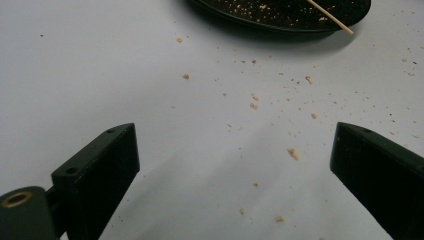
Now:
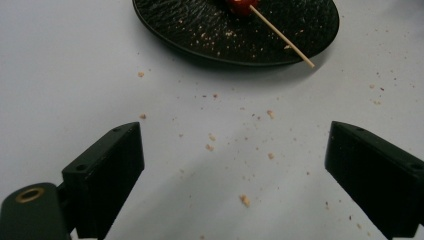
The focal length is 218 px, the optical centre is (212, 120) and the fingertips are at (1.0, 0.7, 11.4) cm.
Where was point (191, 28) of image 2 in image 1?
[226, 0]
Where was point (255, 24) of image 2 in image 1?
[287, 1]
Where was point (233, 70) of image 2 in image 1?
[268, 40]
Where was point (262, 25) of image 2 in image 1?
[294, 1]
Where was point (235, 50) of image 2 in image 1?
[272, 19]
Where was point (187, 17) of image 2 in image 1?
out of view
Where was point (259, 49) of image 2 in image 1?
[295, 20]
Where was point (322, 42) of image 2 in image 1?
[356, 15]
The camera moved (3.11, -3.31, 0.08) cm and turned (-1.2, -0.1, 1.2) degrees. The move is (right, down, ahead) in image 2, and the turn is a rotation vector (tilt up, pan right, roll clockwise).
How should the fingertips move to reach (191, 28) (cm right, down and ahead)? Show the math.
In image 1: (226, 0)
Lens distortion: small
Without the rotation = (226, 0) rotated by (1.2, 0.1, -1.2) degrees = (224, -6)
Shift in y = -6 - 28 = -34 px
Pixels from centre = -6 - 120 = -126 px
Depth = (focal length × move down - pixels from centre × move ahead) / shift = (218 × (-3.31) - (-126) × 0.08) / (-34) = (-721.58 - (-10.08)) / (-34) = -711.5 / (-34) = 20.9 cm
Right of the camera = (x - centre x) × depth / focal length = (191 - 212) × 20.9 / 218 = -2.0 cm
Down from the camera = (y - centre y) × depth / focal length = (28 - 120) × 20.9 / 218 = -8.8 cm
From the fingertips = (right, down, depth) - fingertips = (-2.0, -8.8, 20.9) - (1.0, 0.7, 11.4) = (-3.0, -9.5, 9.5) cm
Between the fingers? no
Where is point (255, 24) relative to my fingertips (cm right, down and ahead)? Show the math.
In image 1: (287, 1)
Lens distortion: small
Without the rotation = (287, 1) rotated by (1.2, 0.1, -1.2) degrees = (286, -7)
Shift in x = 286 - 255 = 31 px
Pixels from centre = 286 - 212 = 74 px
Depth = (focal length × move right - pixels from centre × move ahead) / shift = (218 × 3.11 - 74 × 0.08) / 31 = (677.98 - 5.92) / 31 = 672.06 / 31 = 21.7 cm
Right of the camera = (x - centre x) × depth / focal length = (255 - 212) × 21.7 / 218 = 4.3 cm
Down from the camera = (y - centre y) × depth / focal length = (24 - 120) × 21.7 / 218 = -9.6 cm
From the fingertips = (right, down, depth) - fingertips = (4.3, -9.6, 21.7) - (1.0, 0.7, 11.4) = (3.3, -10.3, 10.3) cm
Between the fingers? no
